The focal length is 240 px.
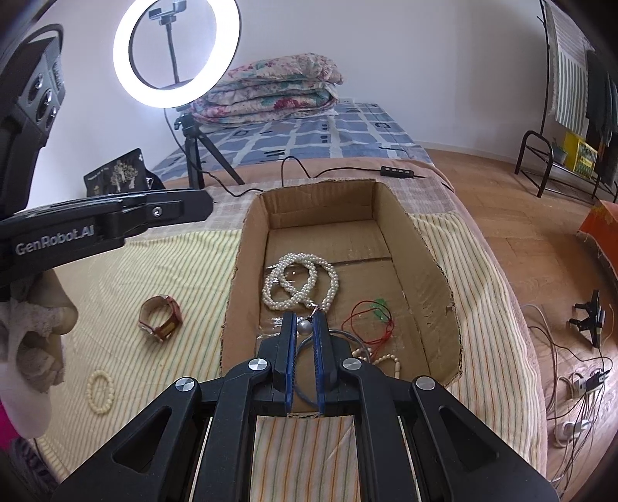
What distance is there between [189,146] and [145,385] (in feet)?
1.253

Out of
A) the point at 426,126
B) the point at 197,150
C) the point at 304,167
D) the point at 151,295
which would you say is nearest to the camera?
the point at 151,295

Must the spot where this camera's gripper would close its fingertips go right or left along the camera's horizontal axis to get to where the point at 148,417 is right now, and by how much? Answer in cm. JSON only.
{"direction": "left", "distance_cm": 4.7}

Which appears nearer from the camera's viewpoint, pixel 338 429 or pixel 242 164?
pixel 338 429

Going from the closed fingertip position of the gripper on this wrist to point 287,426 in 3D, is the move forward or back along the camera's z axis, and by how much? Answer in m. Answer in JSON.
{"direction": "forward", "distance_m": 0.030}

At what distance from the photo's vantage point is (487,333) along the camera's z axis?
7.24 inches

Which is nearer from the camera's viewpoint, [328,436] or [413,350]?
[328,436]

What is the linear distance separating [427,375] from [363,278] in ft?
0.412

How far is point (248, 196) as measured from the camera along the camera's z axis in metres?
0.424

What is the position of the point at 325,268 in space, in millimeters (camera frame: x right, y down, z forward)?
(23, 13, 266)

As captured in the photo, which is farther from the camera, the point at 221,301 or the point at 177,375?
the point at 221,301

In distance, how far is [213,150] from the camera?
40.1cm

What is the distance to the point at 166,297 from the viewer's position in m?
0.250

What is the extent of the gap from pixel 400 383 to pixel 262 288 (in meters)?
0.207

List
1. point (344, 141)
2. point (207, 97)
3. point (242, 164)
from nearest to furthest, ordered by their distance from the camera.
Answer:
point (242, 164)
point (344, 141)
point (207, 97)

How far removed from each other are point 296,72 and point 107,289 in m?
1.010

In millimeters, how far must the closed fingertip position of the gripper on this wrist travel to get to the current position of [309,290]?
110

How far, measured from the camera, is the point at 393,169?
17.08 inches

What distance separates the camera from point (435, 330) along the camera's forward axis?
0.173 metres

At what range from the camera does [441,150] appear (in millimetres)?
1377

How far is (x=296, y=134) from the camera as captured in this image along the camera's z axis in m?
0.761

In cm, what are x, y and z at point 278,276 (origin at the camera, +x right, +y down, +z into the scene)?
(-2.8, 2.2, 26.0)

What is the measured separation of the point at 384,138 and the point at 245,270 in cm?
68.1

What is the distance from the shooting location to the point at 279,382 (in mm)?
74

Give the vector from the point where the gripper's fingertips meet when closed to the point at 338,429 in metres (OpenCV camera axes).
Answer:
(0.026, 0.103, 0.024)

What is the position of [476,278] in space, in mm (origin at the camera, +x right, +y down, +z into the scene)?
(207, 26, 231)

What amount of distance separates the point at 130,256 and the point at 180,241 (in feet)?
0.376
